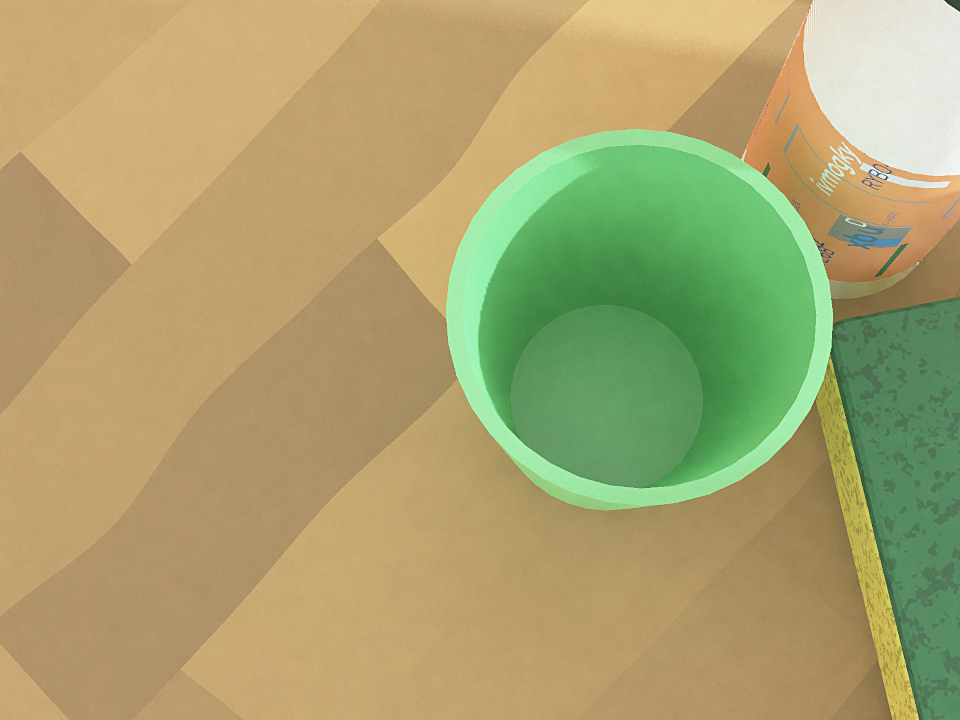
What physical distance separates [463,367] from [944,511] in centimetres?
11.2

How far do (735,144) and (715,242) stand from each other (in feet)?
0.22

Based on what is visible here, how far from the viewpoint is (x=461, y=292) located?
1.094 feet

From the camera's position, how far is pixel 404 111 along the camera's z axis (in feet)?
1.40

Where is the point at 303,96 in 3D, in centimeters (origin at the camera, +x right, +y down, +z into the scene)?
(-4.1, -6.1, 42.8)

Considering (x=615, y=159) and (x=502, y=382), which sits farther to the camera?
(x=502, y=382)

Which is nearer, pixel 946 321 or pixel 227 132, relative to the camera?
pixel 946 321

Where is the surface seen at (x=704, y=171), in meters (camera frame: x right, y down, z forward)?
(0.041, -0.035, 0.343)

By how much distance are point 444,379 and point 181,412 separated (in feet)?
0.19

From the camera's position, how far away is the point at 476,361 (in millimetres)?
346

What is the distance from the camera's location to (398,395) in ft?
1.36

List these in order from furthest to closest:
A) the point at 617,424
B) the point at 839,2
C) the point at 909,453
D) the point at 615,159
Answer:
1. the point at 617,424
2. the point at 909,453
3. the point at 615,159
4. the point at 839,2

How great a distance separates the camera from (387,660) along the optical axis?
0.40 meters

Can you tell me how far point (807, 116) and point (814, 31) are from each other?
2.1 cm

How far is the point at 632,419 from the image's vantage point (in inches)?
16.08

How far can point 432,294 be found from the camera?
0.42m

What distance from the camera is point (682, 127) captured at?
0.43m
